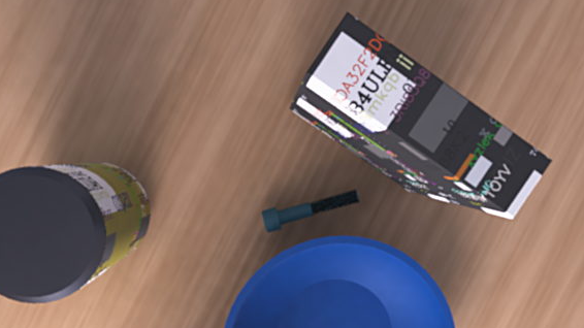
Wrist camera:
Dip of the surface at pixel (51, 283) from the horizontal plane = 0 deg
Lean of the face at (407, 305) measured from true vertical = 50 deg
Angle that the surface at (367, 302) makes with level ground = 0 deg
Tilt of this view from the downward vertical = 2 deg
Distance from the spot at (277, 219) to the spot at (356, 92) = 19 cm
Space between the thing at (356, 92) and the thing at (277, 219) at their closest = 2 cm
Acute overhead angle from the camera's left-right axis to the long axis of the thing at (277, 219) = 15 deg
